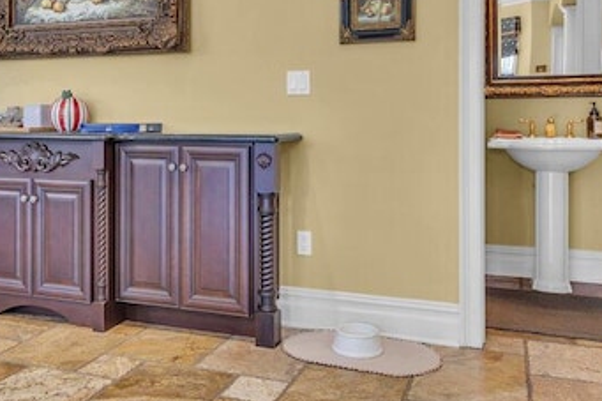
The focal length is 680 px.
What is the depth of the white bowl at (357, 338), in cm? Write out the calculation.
Edge pixels: (332, 341), (381, 341)
Real span ≈ 20.3 cm
Span in pixels = 381 - 332 = 49 px
Depth = focal length · real span / span in pixels = 680 · 20.3 / 49 = 281.7 cm
